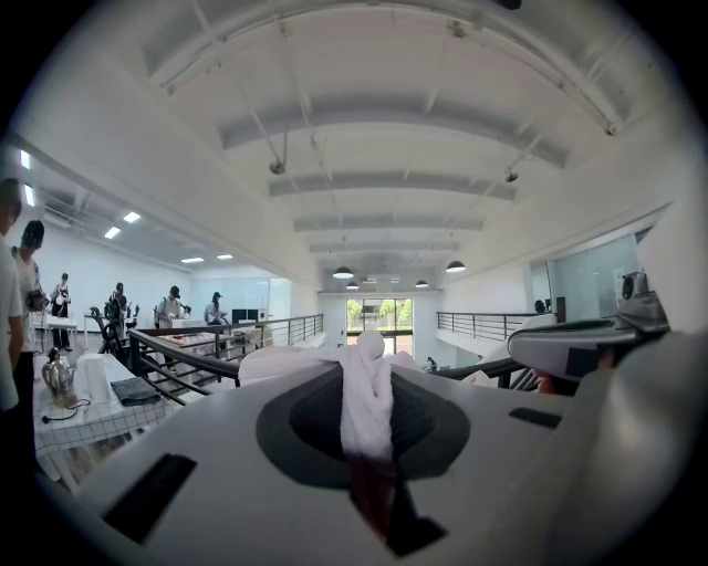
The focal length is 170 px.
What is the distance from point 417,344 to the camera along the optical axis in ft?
22.90

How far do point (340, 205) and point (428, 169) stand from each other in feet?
7.01

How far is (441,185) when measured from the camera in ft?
9.51

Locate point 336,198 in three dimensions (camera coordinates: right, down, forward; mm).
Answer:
(-436, -1897, 3566)

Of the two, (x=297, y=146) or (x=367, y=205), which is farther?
(x=367, y=205)

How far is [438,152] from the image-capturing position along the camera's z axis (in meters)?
2.19

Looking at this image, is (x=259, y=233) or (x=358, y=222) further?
(x=358, y=222)

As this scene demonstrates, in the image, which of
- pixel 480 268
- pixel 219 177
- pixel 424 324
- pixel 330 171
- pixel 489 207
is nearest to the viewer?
pixel 219 177

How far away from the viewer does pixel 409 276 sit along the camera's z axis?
710.3 cm

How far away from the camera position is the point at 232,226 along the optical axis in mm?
2234

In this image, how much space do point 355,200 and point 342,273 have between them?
1.78m

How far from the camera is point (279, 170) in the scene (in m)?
1.59

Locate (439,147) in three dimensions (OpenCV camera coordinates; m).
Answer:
(1.342, -2.152, 2.086)

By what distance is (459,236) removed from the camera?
4918 mm

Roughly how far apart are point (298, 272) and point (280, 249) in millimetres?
1099

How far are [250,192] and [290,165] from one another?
893 millimetres

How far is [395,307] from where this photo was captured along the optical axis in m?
7.17
